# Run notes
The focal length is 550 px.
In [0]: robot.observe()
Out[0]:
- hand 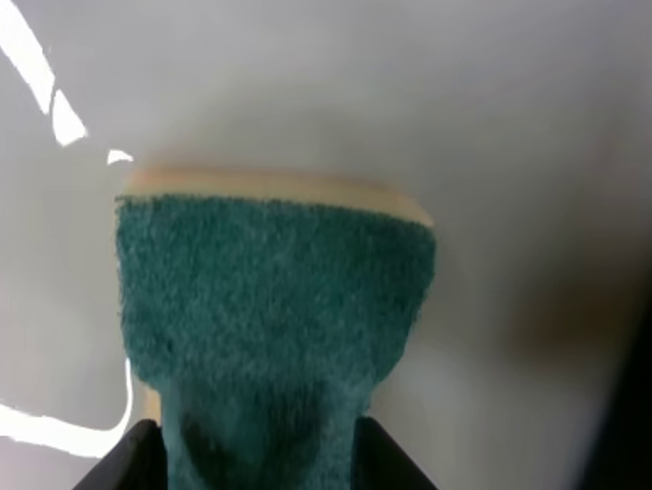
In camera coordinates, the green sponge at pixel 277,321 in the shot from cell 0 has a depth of nine centimetres.
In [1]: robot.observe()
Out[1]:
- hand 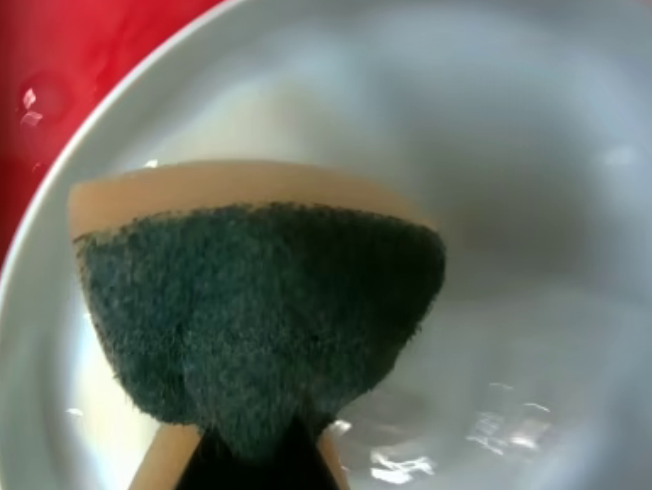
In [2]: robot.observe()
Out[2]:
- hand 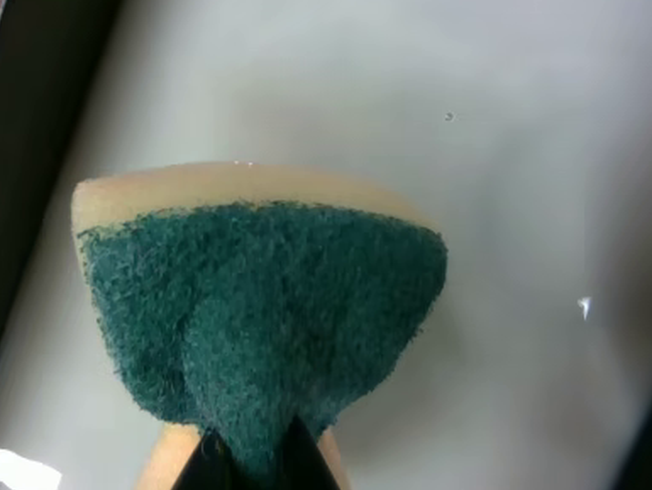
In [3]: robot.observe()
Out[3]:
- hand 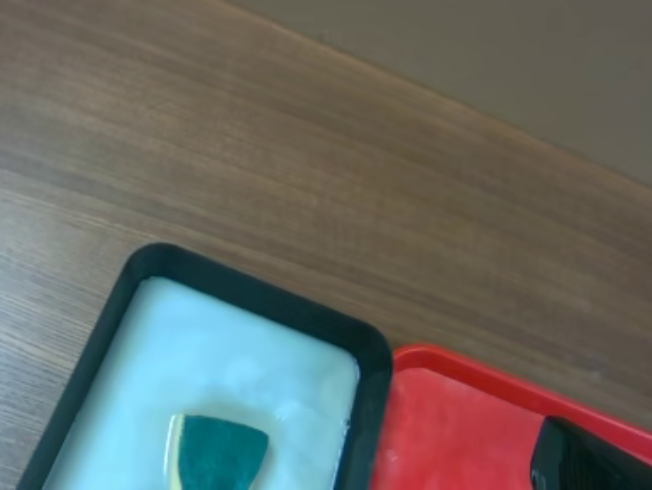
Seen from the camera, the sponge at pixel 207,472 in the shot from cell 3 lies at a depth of thirty-one centimetres.
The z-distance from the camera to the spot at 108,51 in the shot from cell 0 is eleven centimetres.
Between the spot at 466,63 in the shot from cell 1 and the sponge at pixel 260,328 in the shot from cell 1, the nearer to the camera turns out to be the sponge at pixel 260,328 in the shot from cell 1.
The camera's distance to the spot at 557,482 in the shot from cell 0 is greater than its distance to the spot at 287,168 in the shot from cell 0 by two centimetres.
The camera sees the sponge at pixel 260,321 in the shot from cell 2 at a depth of nine centimetres.
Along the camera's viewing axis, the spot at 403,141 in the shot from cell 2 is fifteen centimetres out.
